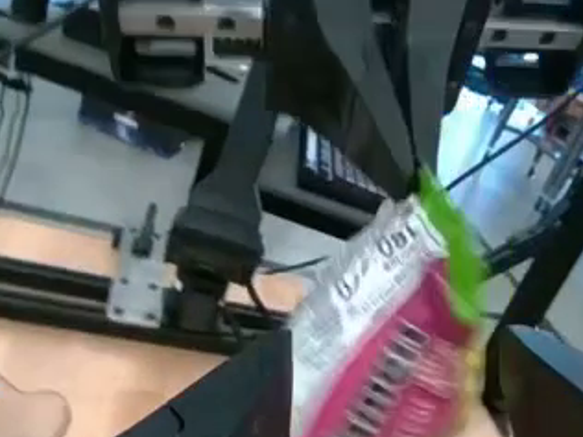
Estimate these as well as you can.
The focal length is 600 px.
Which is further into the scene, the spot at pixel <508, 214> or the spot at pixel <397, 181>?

The spot at pixel <508, 214> is further.

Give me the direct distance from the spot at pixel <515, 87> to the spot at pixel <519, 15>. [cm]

3 cm

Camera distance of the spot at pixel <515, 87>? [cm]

I'd estimate 25 cm.

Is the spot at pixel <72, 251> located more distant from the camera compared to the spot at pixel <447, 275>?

Yes

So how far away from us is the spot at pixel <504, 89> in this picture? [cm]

Roughly 25 cm.

